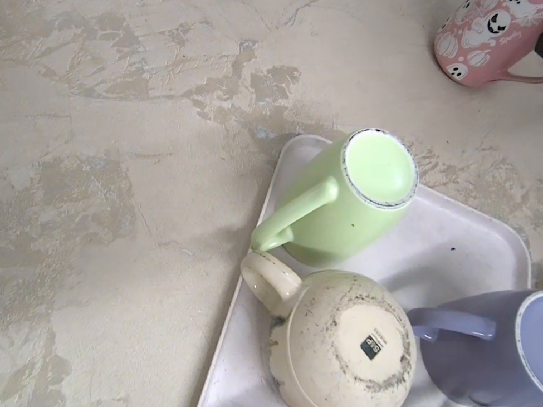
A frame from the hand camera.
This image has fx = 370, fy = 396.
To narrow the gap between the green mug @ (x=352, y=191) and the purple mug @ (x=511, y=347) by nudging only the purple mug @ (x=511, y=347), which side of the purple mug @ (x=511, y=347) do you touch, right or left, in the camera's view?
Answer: right
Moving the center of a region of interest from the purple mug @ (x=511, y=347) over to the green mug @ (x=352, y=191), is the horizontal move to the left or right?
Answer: left
